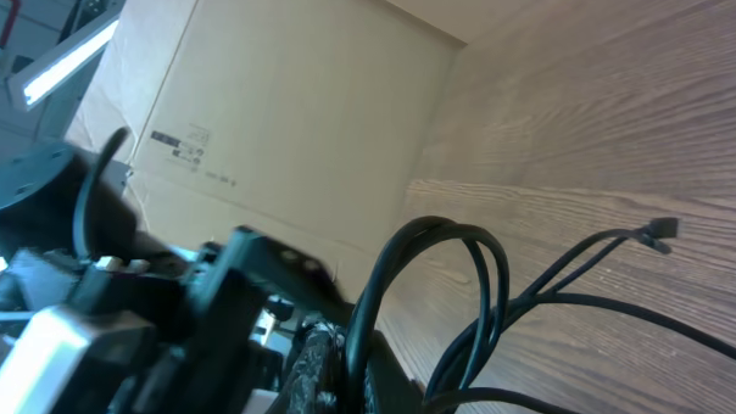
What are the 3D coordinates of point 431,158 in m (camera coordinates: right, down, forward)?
(0.159, -0.120, 0.987)

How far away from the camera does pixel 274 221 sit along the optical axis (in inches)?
40.19

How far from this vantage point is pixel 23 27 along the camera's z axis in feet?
8.680

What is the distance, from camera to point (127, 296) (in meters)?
0.164

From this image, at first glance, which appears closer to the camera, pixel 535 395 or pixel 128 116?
pixel 535 395

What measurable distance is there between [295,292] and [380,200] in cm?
90.5

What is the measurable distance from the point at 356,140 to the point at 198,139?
0.397 metres

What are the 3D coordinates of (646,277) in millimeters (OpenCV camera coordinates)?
(256, 64, 365)

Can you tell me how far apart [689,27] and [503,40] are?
44.5 centimetres

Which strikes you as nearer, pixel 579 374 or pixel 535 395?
pixel 579 374

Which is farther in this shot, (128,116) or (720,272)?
(128,116)

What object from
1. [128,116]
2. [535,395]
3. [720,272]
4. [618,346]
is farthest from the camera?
[128,116]

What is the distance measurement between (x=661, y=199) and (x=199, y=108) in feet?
3.067

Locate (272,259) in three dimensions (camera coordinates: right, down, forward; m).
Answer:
(-0.044, 0.025, 0.183)

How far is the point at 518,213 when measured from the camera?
578mm

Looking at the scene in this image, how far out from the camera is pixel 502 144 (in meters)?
0.686

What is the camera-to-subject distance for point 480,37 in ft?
3.150

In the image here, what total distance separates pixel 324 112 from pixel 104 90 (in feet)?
1.715

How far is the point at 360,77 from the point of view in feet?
3.389

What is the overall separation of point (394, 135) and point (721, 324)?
2.768ft

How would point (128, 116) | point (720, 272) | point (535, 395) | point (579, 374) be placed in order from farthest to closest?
point (128, 116) → point (535, 395) → point (579, 374) → point (720, 272)

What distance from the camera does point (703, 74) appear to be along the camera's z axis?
0.381 m

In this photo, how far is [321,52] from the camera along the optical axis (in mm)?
1005
